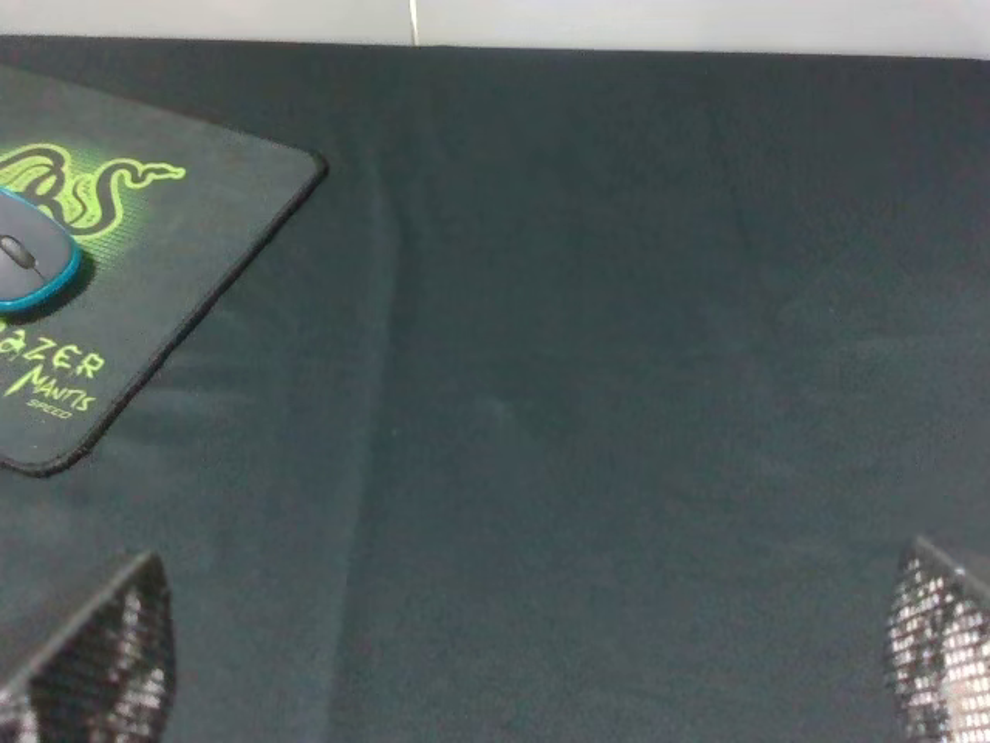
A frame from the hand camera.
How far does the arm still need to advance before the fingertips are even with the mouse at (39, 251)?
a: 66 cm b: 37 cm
b: 37 cm
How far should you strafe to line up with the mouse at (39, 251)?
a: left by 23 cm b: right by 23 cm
a: left by 23 cm
